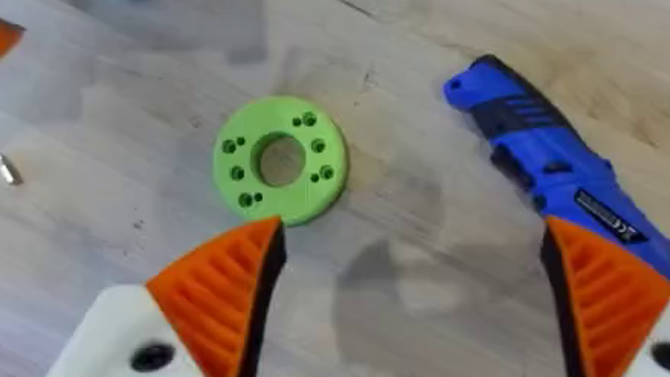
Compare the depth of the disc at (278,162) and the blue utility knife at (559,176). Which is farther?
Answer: the disc
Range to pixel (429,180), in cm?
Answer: approx. 37.8 cm
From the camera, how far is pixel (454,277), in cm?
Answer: approx. 36.7 cm
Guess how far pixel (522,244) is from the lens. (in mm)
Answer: approx. 362 mm
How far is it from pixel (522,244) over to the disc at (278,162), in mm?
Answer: approx. 175 mm
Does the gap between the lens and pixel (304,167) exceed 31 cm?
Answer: yes
